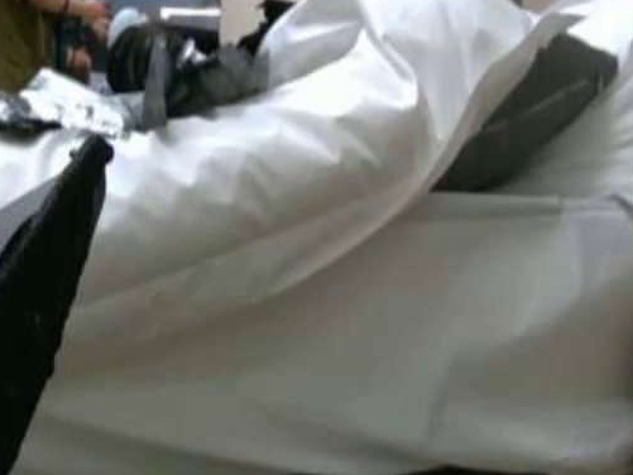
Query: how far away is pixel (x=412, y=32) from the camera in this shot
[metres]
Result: 0.635
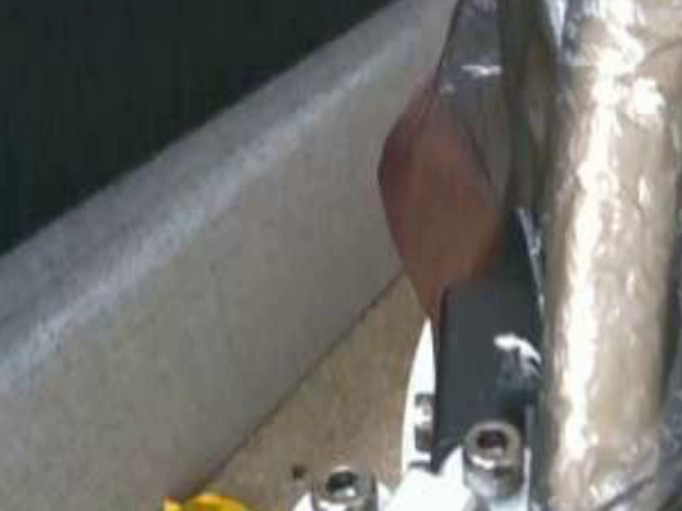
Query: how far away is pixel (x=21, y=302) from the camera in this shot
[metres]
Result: 0.320
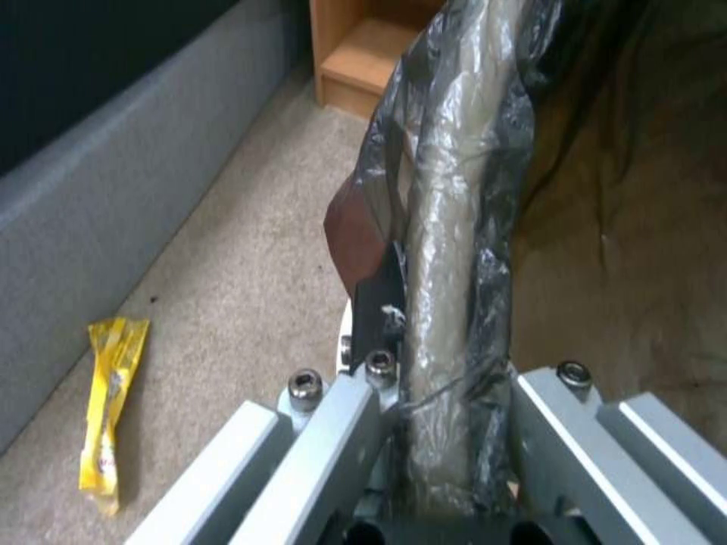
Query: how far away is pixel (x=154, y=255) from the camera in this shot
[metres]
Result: 0.540
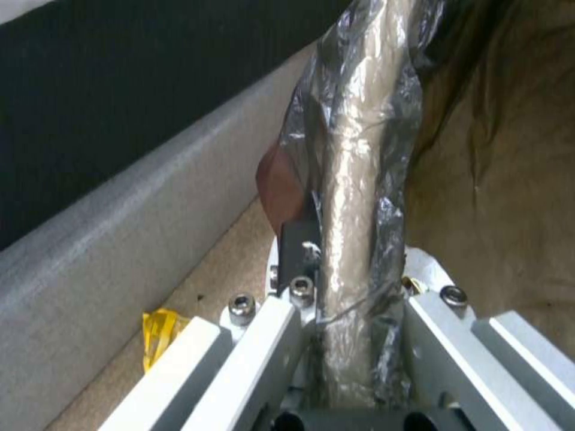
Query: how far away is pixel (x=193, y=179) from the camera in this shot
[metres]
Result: 0.358
